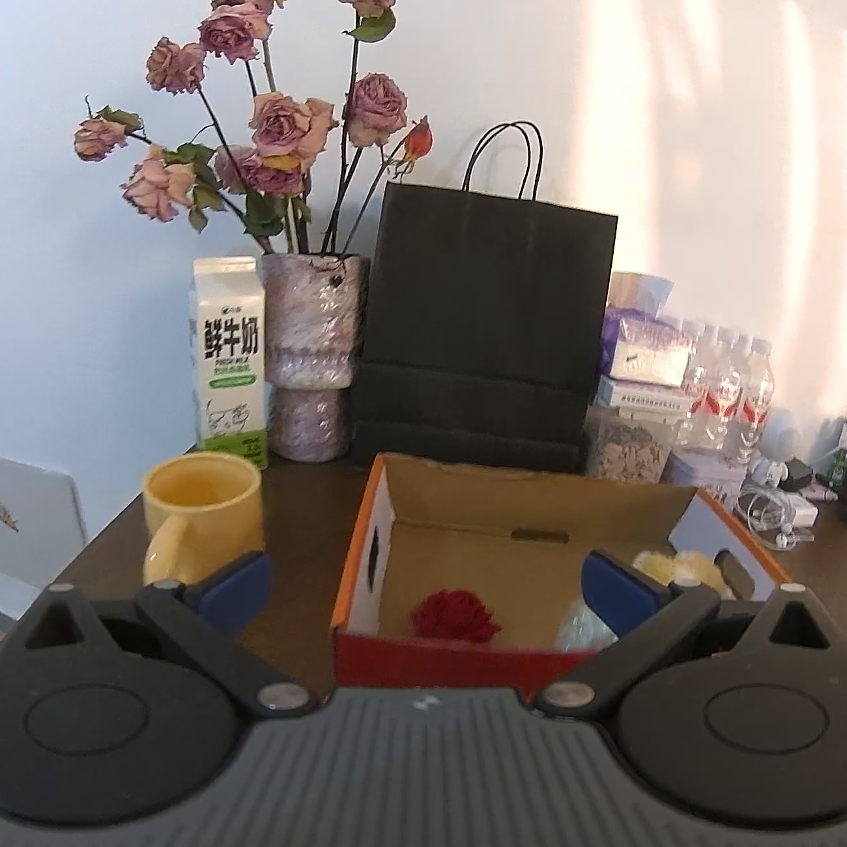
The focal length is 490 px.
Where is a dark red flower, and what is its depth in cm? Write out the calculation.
Location: (455, 616)
Endpoints: (414, 611), (491, 618)
Apparent size = sqrt((491 - 414)^2 + (618 - 611)^2) = 77 px
Actual size: about 5.3 cm
Depth = focal length * actual size / apparent size = 490 * 5.3 / 77 = 33.7 cm
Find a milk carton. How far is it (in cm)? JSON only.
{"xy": [227, 289], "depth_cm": 45.4}
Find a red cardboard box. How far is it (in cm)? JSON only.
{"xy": [509, 536], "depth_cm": 46.4}
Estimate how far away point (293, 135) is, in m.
0.355
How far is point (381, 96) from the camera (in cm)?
36.7
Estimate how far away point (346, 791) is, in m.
0.042
